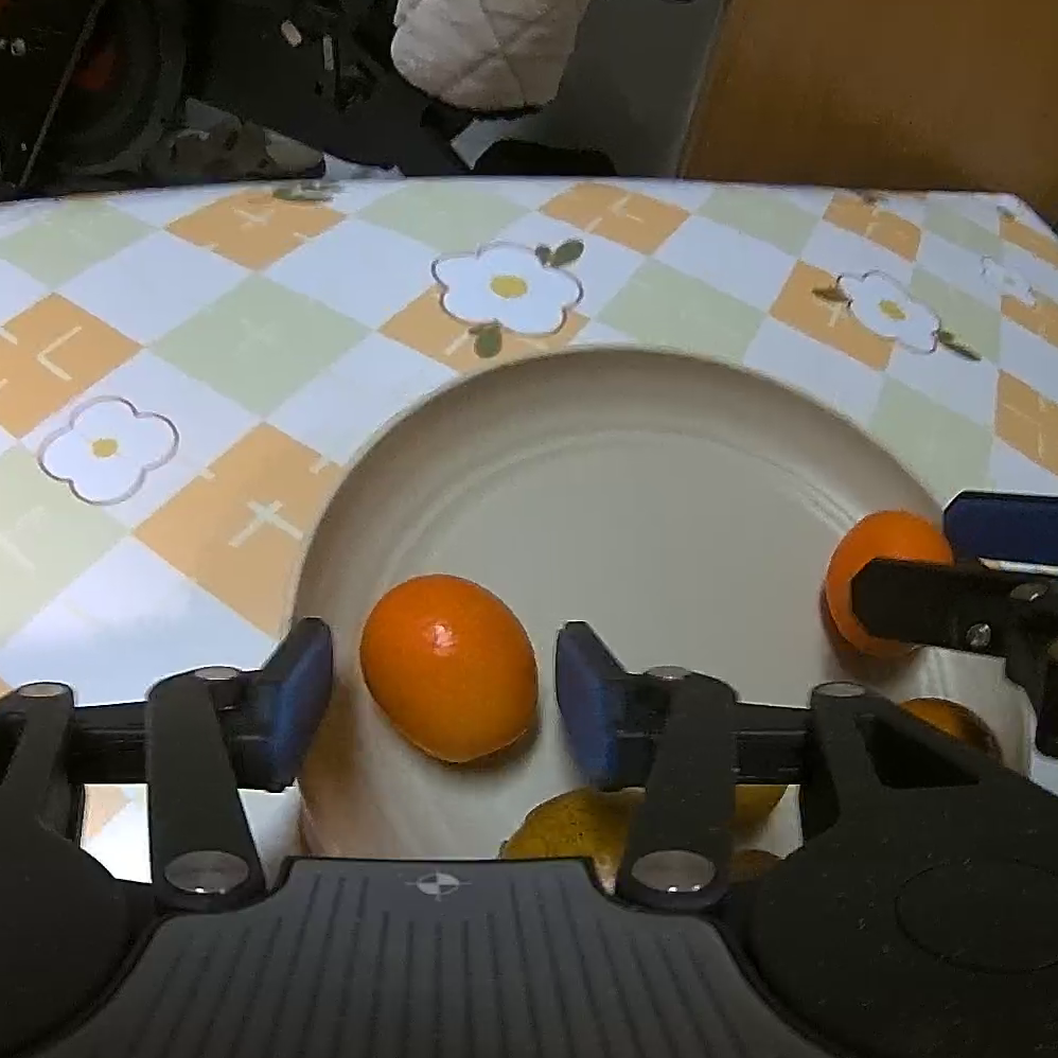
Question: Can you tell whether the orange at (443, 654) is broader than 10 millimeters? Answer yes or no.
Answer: Yes

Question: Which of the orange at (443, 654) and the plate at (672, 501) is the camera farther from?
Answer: The plate

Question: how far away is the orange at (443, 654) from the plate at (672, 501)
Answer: 10.7 centimeters

